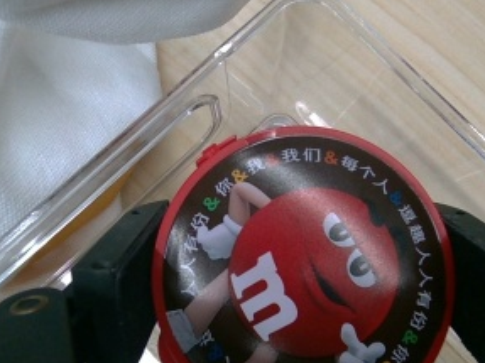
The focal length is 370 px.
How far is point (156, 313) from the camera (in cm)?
7.3
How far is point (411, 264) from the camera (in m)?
0.073
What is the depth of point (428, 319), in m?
0.072
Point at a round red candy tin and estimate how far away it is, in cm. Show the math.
Position in the image: (303, 272)
Opposite edges: (154, 264), (452, 264)
Size in pixels = 452 − 154 = 298 px
Actual size ≈ 6.0 cm
Distance = focal length × actual size ÷ size in pixels = 370 × 6.0 ÷ 298 = 7.4 cm
